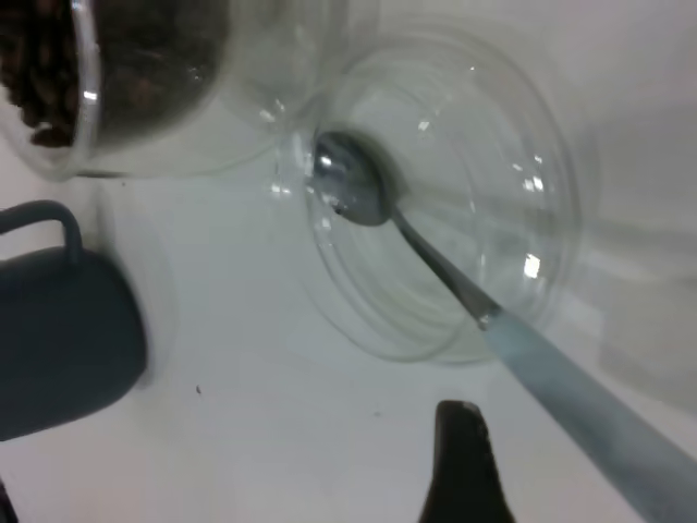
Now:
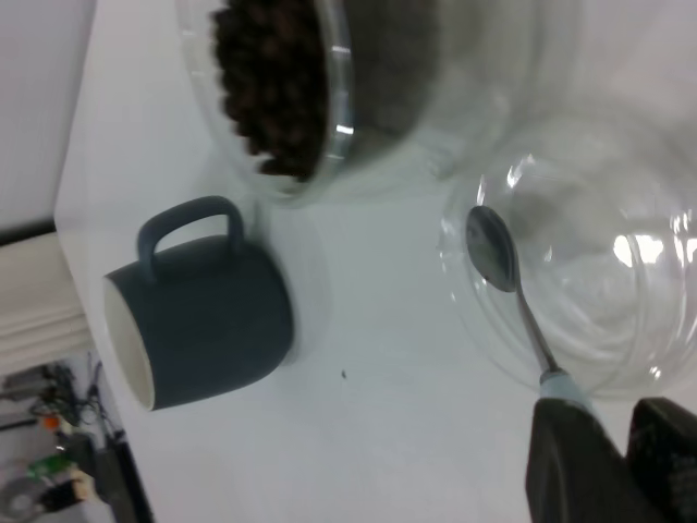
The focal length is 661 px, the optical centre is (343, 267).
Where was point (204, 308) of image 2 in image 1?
[35, 325]
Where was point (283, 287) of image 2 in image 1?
[131, 298]
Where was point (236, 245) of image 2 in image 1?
[74, 255]
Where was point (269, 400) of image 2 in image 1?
[130, 426]
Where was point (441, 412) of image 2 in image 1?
[293, 416]
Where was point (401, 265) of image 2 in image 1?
[241, 260]
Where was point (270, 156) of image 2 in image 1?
[48, 125]
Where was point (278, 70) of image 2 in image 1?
[50, 26]
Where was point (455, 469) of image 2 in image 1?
[311, 476]
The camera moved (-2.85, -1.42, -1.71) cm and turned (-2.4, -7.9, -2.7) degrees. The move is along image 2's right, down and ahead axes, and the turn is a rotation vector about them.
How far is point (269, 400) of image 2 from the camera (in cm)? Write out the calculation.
Same point in image 1: (130, 426)
Lens distortion: small
With the camera's turn undone = (130, 426) rotated by (2.4, 7.9, 2.7) degrees = (222, 384)
Parallax in x = 222 − 269 = -47 px
Pixels from centre = 222 − 343 = -121 px
Depth = (focal length × move right − pixels from centre × move ahead) / parallax = (661 × (-2.85) − (-121) × (-1.71)) / (-47) = (-1883.85 − 206.91) / (-47) = -2090.76 / (-47) = 44.5 cm
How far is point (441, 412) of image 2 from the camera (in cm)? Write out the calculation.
Same point in image 1: (293, 416)
Lens distortion: small
With the camera's turn undone = (293, 416) rotated by (2.4, 7.9, 2.7) degrees = (378, 387)
Parallax in x = 378 − 441 = -63 px
Pixels from centre = 378 − 343 = 35 px
Depth = (focal length × move right − pixels from centre × move ahead) / parallax = (661 × (-2.85) − 35 × (-1.71)) / (-63) = (-1883.85 − (-59.85)) / (-63) = -1824 / (-63) = 29.0 cm
